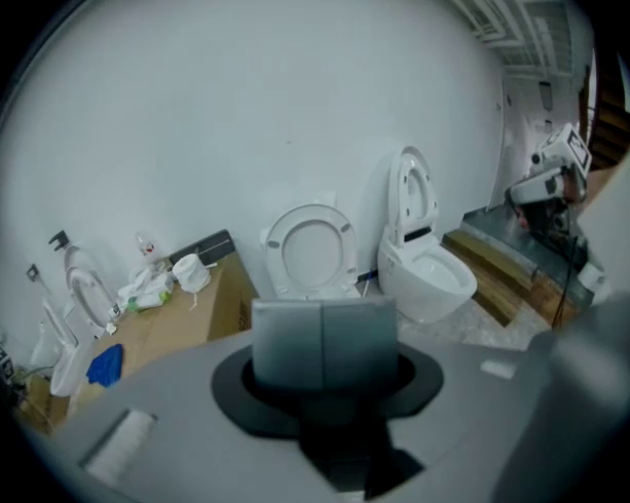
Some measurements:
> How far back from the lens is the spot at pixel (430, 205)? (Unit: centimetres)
82.3
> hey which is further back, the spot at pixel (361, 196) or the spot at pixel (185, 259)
spot at pixel (361, 196)
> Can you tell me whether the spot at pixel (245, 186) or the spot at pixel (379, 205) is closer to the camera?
spot at pixel (245, 186)
